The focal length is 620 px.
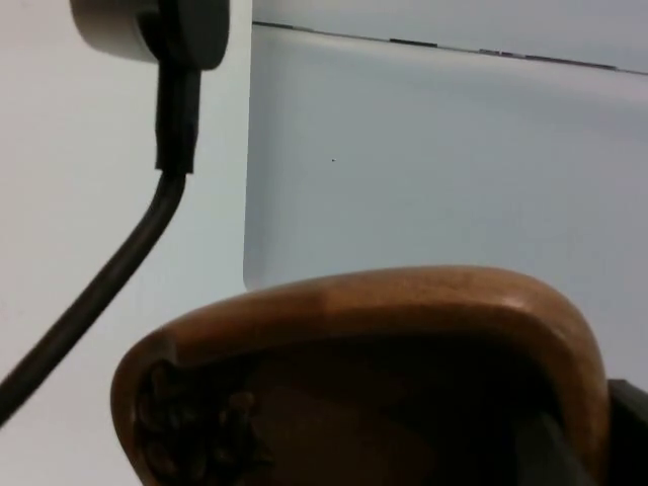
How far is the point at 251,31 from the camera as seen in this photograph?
1.912 ft

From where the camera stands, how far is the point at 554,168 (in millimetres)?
495

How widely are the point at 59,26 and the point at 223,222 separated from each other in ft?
0.804

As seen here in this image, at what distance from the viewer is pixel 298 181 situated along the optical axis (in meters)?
0.613

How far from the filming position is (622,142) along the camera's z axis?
0.467m

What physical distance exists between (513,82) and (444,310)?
0.430 metres

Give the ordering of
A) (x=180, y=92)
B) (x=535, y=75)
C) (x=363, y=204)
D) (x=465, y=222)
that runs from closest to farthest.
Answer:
(x=180, y=92), (x=535, y=75), (x=465, y=222), (x=363, y=204)

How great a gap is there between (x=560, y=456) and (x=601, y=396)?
0.080ft

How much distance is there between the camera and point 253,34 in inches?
22.99

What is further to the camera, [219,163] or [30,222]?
[219,163]

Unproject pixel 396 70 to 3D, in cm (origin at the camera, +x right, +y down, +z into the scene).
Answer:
(6.3, -16.3, 53.1)

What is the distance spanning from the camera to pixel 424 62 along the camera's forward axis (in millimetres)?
517

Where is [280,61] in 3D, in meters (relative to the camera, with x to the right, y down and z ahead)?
(-0.039, -0.187, 0.581)

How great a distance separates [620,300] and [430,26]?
0.270 metres

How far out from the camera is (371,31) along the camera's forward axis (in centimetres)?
53.1

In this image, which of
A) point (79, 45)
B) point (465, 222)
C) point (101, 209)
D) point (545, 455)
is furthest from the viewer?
point (465, 222)

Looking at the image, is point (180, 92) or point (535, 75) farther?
point (535, 75)

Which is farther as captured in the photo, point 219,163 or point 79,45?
point 219,163

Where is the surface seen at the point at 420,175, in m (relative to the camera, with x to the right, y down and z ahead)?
(0.087, -0.076, 0.549)

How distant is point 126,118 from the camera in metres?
0.442

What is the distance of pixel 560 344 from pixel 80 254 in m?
0.394

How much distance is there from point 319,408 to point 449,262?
0.449m

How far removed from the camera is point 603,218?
49.0 centimetres
